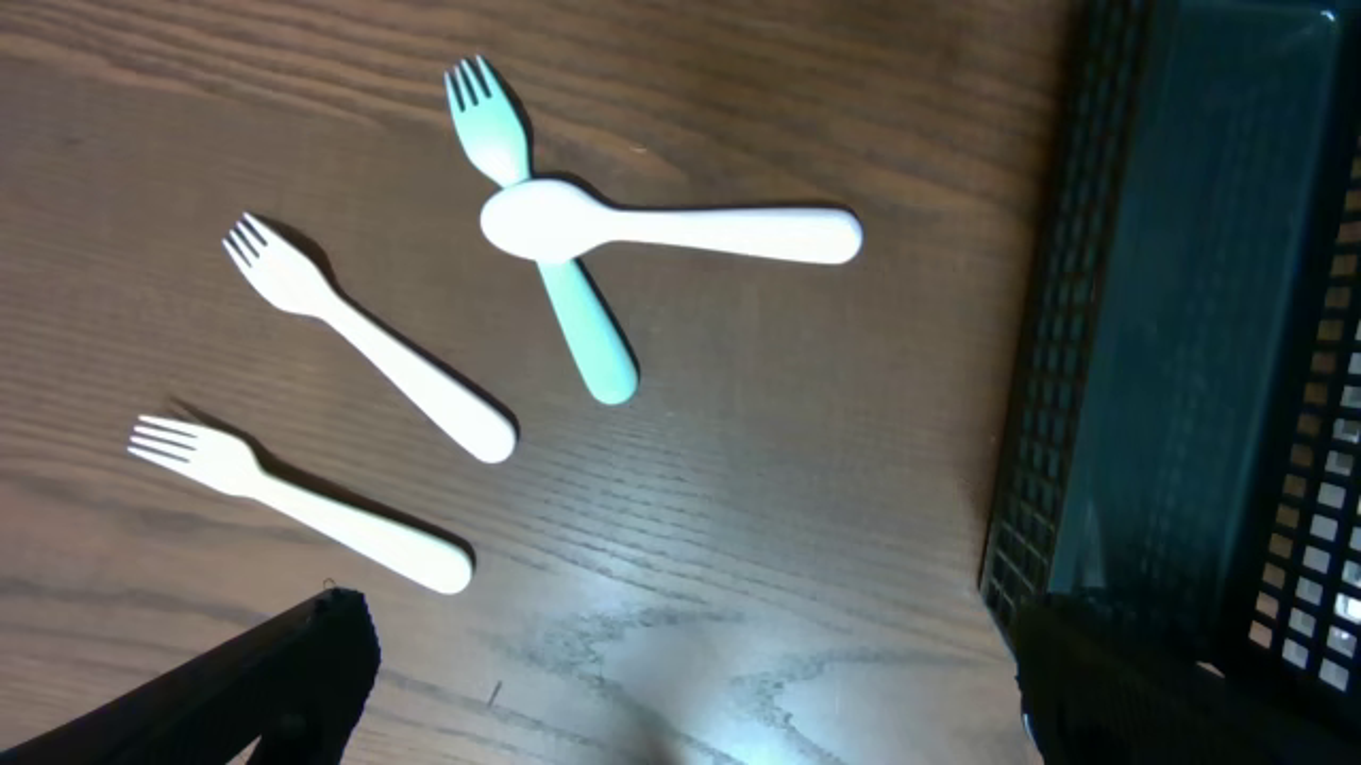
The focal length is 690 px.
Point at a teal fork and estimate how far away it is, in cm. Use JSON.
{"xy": [490, 126], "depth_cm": 28.8}
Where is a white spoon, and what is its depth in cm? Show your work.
Location: (545, 222)
Endpoints: (481, 221), (858, 221)
Size in the image = 858 - 481 = 377 px
Actual size ≈ 15.8 cm
Distance = focal length × actual size / size in the image = 690 × 15.8 / 377 = 28.9 cm
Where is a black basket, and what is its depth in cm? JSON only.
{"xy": [1179, 470], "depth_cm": 28.4}
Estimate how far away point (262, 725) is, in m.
0.075
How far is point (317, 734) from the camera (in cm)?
8.6
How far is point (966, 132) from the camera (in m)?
0.284
